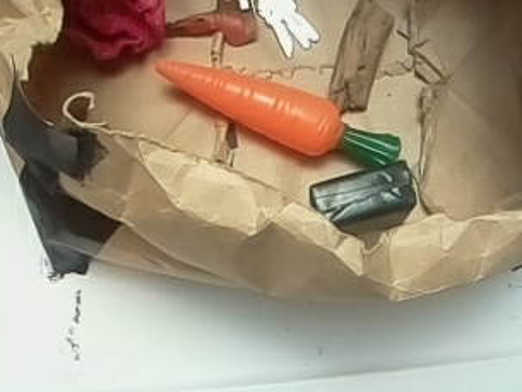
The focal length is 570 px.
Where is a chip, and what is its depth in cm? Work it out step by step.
Position in the image: (361, 50)
Edge pixels: (337, 49), (378, 63)
Size in the image = √((378 - 337)² + (63 - 49)²) = 43 px
True size ≈ 2.3 cm
Distance from the camera = focal length · true size / size in the image = 570 · 2.3 / 43 = 30.5 cm
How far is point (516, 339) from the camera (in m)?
0.290
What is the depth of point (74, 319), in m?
0.293
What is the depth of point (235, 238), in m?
0.185
